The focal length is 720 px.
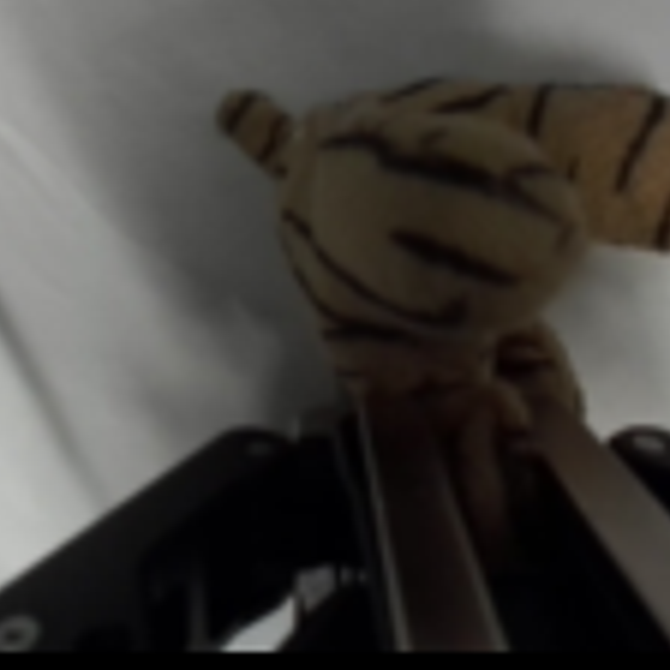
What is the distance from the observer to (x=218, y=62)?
14.7 cm

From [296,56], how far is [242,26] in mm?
13

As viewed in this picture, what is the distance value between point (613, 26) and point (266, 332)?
9.6 centimetres

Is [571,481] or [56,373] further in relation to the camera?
[56,373]

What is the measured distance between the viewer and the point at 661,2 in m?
0.144

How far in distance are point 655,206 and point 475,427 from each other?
0.166 ft

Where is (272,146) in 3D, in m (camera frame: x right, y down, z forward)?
(-0.013, -0.038, 0.142)

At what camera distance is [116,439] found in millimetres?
180

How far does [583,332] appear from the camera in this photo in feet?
0.556

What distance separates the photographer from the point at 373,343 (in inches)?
4.66

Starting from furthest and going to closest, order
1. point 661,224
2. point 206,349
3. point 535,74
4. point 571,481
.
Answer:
point 206,349
point 535,74
point 661,224
point 571,481

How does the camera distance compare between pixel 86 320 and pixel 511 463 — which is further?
pixel 86 320

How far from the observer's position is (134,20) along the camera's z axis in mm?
144

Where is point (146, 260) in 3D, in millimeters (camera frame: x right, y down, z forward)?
(-44, -17, 163)

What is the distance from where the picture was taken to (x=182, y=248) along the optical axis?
0.531ft

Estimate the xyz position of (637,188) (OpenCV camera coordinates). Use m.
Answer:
(0.050, -0.025, 0.125)

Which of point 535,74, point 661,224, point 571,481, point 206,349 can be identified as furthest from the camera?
point 206,349

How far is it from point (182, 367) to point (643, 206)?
10.4 cm

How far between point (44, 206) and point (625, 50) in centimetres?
12.7

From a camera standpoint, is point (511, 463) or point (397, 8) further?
point (397, 8)

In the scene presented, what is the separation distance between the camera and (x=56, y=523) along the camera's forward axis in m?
0.190

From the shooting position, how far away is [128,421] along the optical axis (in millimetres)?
178

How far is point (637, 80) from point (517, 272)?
6.7cm
